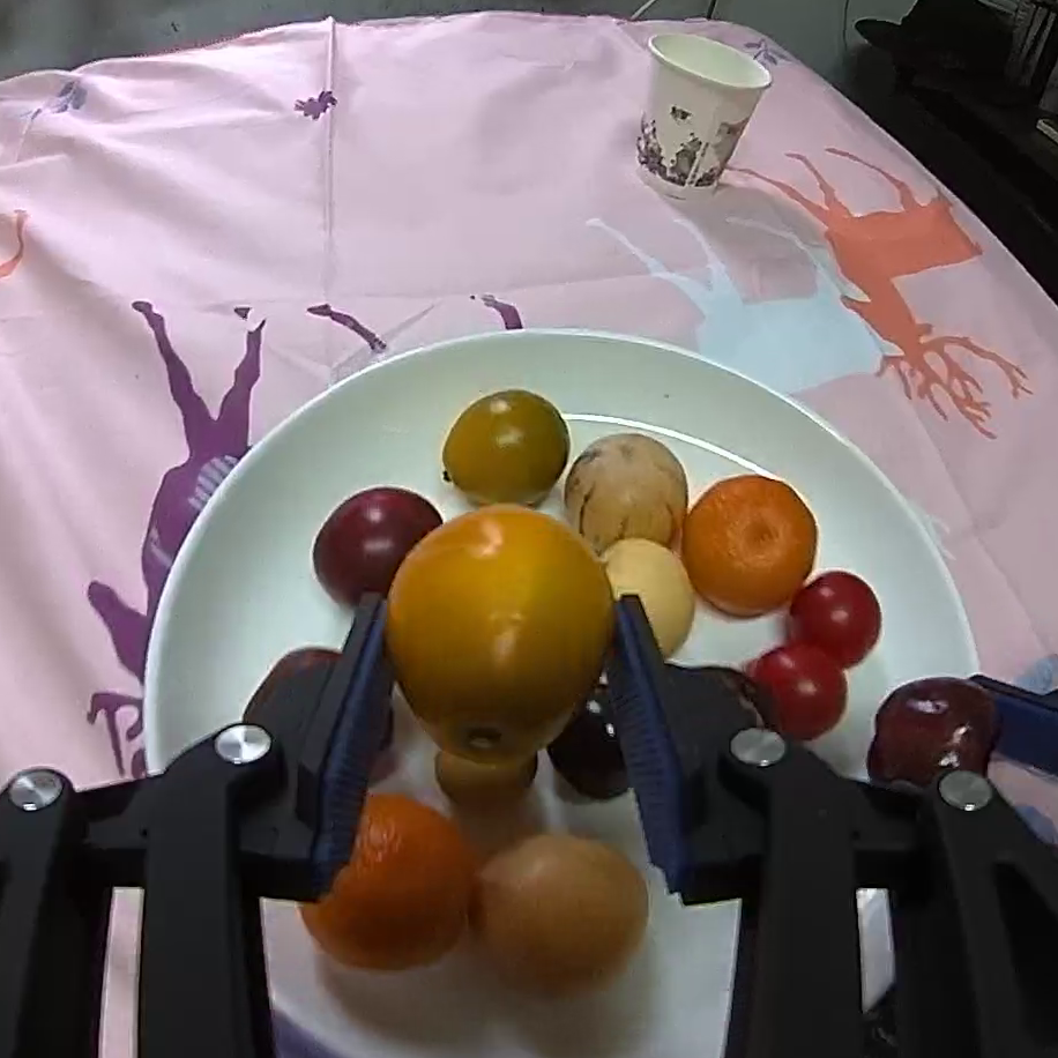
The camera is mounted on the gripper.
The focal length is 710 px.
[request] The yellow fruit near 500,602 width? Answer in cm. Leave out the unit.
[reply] 4
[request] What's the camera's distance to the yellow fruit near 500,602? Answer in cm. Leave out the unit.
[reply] 10
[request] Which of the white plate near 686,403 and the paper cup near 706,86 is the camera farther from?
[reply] paper cup
